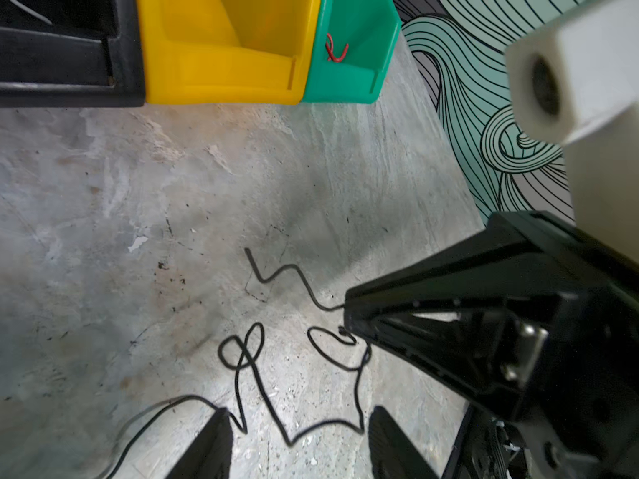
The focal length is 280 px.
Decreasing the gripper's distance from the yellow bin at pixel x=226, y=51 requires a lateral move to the left.
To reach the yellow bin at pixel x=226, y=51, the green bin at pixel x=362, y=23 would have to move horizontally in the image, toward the left.
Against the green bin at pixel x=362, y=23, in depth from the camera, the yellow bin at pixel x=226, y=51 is closer.
